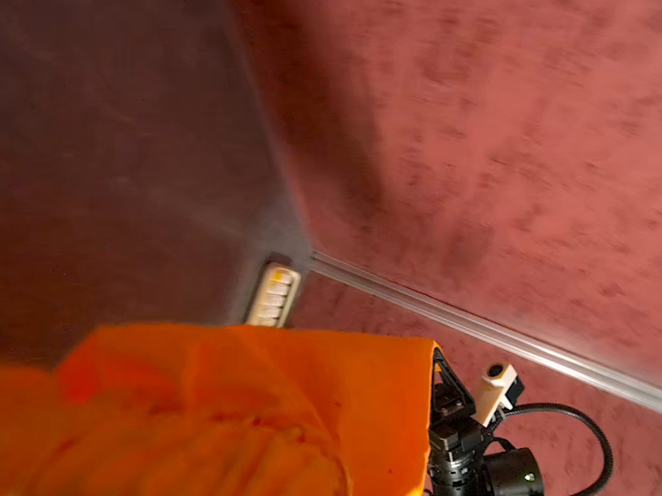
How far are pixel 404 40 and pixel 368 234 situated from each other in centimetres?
42.3

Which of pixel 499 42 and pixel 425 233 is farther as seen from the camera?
pixel 425 233

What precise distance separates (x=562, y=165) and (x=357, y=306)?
619 mm

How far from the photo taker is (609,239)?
0.491 meters

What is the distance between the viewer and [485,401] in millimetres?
532

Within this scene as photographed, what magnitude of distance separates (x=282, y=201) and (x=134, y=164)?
33.6 cm

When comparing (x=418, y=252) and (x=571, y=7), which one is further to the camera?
(x=418, y=252)

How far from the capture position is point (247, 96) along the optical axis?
0.489m

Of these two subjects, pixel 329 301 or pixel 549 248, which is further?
pixel 329 301

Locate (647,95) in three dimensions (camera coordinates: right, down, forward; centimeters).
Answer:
(22.2, -9.8, 33.0)

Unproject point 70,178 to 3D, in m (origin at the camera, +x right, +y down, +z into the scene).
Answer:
(-0.173, -0.042, 0.300)

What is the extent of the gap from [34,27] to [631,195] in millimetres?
468

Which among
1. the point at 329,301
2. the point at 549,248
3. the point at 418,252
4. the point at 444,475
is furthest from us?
the point at 329,301

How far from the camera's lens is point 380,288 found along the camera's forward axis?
981 millimetres

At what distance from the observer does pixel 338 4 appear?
0.388 m

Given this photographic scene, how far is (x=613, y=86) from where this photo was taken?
33.7 cm

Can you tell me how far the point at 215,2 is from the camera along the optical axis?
39.1cm

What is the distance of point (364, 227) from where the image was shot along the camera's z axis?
30.01 inches

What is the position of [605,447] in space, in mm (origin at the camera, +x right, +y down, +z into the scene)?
(380, 260, 604)

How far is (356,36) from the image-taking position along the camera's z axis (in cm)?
41.0

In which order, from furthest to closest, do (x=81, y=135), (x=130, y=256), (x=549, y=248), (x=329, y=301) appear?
(x=329, y=301) → (x=549, y=248) → (x=130, y=256) → (x=81, y=135)

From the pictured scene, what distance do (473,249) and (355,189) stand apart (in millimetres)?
189

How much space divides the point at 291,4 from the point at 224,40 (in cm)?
6.6
